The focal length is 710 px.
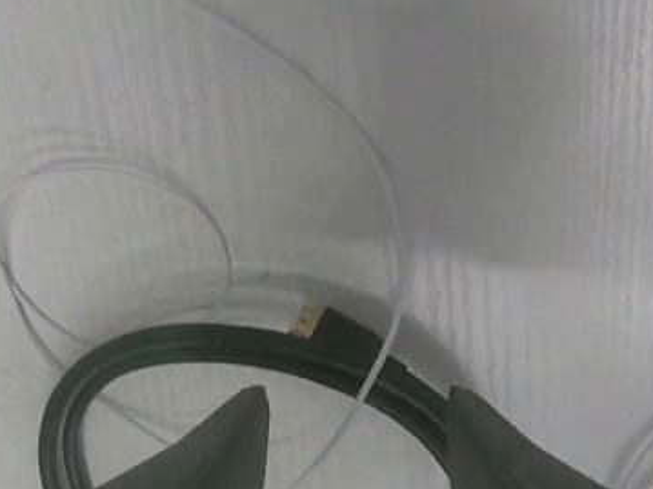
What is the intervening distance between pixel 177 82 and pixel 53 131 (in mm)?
40

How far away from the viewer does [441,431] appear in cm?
18.3

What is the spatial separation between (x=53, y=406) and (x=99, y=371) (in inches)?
0.88

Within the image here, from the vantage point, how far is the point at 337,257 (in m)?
0.193

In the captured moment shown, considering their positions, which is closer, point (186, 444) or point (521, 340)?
point (186, 444)

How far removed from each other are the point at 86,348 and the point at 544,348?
0.454ft

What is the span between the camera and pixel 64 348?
0.224m

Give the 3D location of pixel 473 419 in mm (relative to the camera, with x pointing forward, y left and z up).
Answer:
(122, -26, -31)

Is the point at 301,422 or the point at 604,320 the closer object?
the point at 604,320

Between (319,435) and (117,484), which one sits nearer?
(117,484)

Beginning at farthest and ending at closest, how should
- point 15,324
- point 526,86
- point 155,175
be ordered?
point 15,324 → point 155,175 → point 526,86

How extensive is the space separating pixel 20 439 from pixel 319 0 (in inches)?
6.90

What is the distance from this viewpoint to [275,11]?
0.177 meters

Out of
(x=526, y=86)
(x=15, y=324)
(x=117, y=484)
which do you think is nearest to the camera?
(x=117, y=484)

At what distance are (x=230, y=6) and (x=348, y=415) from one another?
11.3 cm

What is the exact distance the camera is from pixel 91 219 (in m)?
0.207

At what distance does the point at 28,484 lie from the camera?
0.249 metres

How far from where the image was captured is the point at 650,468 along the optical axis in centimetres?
19.2

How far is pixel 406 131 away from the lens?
0.585ft

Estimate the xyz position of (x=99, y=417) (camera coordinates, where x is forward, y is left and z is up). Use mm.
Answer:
(230, 74, -57)

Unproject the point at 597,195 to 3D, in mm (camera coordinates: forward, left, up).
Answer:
(172, -66, 12)

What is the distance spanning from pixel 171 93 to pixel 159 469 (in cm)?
11.6

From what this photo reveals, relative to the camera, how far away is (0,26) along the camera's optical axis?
19.4cm
